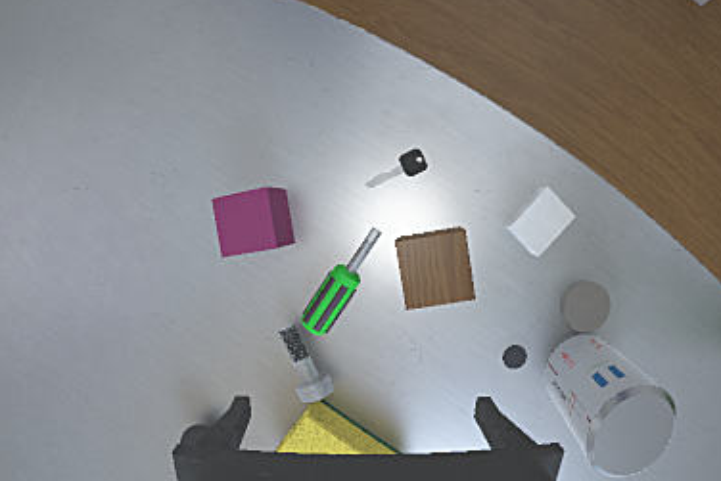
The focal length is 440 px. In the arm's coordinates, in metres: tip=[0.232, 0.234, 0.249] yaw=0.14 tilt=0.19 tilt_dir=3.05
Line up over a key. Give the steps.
Key: pixel (405, 167)
Where the gripper would land: (398, 303)
Error right in the image ≈ 0.004 m
Error up in the image ≈ 0.109 m
Image right, in the arm's axes = (cos(yaw), sin(yaw)) = (cos(0.14), sin(0.14)) = (0.990, 0.140)
Image up, in the arm's axes = (-sin(yaw), cos(yaw)) = (-0.140, 0.990)
Move = error right × image right + error up × image up = 0.004 × (0.990, 0.140) + 0.109 × (-0.140, 0.990) = (-0.011, 0.108) m
New position = tip + move = (0.232, 0.234) + (-0.011, 0.108) = (0.221, 0.342) m
Length of the move = √((-0.011)² + 0.108²) = 0.109 m
Lined up to begin with (within 0.02 m)? 0.109 ≥ 0.02, so no
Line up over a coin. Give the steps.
Coin: pixel (514, 357)
Where the gripper would land: (398, 303)
Error right in the image ≈ 0.100 m
Error up in the image ≈ -0.041 m
Image right, in the arm's axes = (cos(yaw), sin(yaw)) = (cos(0.14), sin(0.14)) = (0.990, 0.140)
Image up, in the arm's axes = (-sin(yaw), cos(yaw)) = (-0.140, 0.990)
Move = error right × image right + error up × image up = 0.100 × (0.990, 0.140) + (-0.041) × (-0.140, 0.990) = (0.105, -0.027) m
New position = tip + move = (0.232, 0.234) + (0.105, -0.027) = (0.337, 0.207) m
Length of the move = √(0.105² + (-0.027)²) = 0.108 m
Lined up to begin with (within 0.02 m)? 0.108 ≥ 0.02, so no
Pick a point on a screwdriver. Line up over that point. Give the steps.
Screwdriver: pixel (336, 290)
Where the gripper would land: (398, 303)
Error right in the image ≈ -0.046 m
Error up in the image ≈ 0.013 m
Image right, in the arm's axes = (cos(yaw), sin(yaw)) = (cos(0.14), sin(0.14)) = (0.990, 0.140)
Image up, in the arm's axes = (-sin(yaw), cos(yaw)) = (-0.140, 0.990)
Move = error right × image right + error up × image up = -0.046 × (0.990, 0.140) + 0.013 × (-0.140, 0.990) = (-0.047, 0.006) m
New position = tip + move = (0.232, 0.234) + (-0.047, 0.006) = (0.185, 0.240) m
Length of the move = √((-0.047)² + 0.006²) = 0.047 m
Lined up to begin with (within 0.02 m)? 0.047 ≥ 0.02, so no
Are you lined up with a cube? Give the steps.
Cube: pixel (436, 267)
Where the gripper would land: (398, 303)
Error right in the image ≈ 0.028 m
Error up in the image ≈ 0.037 m
Image right, in the arm's axes = (cos(yaw), sin(yaw)) = (cos(0.14), sin(0.14)) = (0.990, 0.140)
Image up, in the arm's axes = (-sin(yaw), cos(yaw)) = (-0.140, 0.990)
Move = error right × image right + error up × image up = 0.028 × (0.990, 0.140) + 0.037 × (-0.140, 0.990) = (0.023, 0.041) m
New position = tip + move = (0.232, 0.234) + (0.023, 0.041) = (0.255, 0.275) m
Length of the move = √(0.023² + 0.041²) = 0.047 m
Lined up (within 0.02 m)? 0.047 ≥ 0.02, so no
